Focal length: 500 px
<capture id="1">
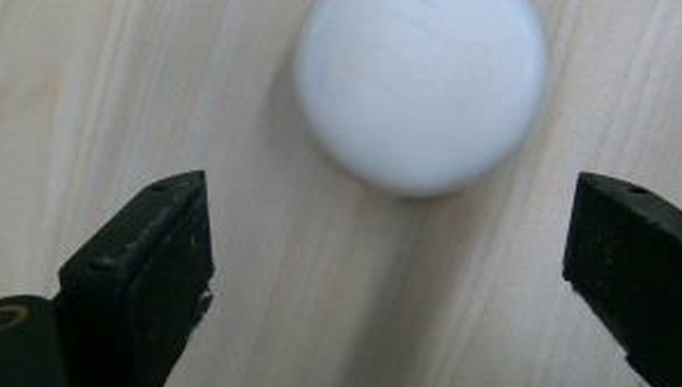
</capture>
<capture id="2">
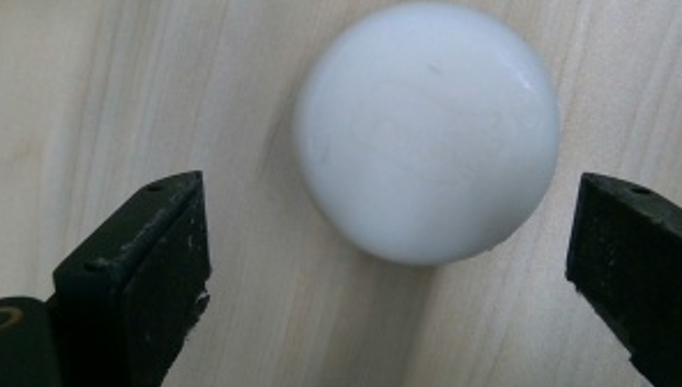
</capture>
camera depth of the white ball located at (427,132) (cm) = 11.5
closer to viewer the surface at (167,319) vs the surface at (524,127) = surface at (167,319)
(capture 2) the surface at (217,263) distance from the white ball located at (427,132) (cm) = 8.3
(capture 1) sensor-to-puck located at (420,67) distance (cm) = 11.9
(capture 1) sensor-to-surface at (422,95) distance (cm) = 12.0
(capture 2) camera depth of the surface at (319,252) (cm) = 15.7
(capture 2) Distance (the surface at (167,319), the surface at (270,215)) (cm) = 8.0
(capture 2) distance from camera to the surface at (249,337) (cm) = 16.1
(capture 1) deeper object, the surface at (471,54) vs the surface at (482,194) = surface at (482,194)
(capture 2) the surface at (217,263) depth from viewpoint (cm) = 16.0
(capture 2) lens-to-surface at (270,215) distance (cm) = 15.7
